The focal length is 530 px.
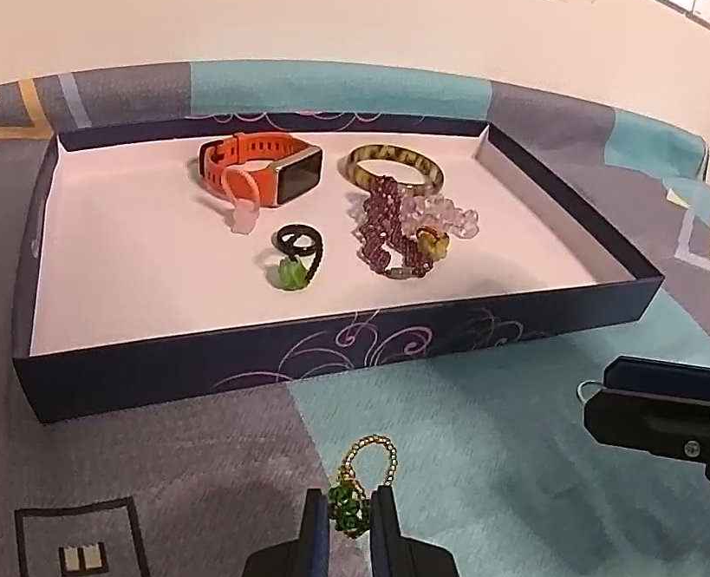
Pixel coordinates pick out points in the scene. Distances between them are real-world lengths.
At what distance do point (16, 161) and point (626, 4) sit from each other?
0.555m

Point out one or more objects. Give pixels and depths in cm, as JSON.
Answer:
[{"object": "beaded charm", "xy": [348, 507], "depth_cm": 12.4}]

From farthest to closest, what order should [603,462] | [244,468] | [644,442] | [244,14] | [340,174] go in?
[244,14], [340,174], [603,462], [244,468], [644,442]

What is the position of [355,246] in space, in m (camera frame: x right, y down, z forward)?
(0.000, -0.021, 0.265)

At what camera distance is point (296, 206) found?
0.284m

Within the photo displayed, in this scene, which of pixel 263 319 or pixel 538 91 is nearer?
pixel 263 319

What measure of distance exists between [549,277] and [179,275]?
192 millimetres

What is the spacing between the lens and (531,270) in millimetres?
283

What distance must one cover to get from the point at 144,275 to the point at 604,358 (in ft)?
0.713

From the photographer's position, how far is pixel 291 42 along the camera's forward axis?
1.228 ft

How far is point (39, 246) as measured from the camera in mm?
198

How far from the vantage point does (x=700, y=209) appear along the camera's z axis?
1.463 feet

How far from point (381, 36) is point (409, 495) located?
35.7cm

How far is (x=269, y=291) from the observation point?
22.8cm

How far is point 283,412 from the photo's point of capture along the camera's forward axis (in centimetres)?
18.1

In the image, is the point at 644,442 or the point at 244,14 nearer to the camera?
the point at 644,442

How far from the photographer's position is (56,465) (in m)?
0.146

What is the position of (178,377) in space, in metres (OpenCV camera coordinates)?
(-0.059, 0.029, 0.169)
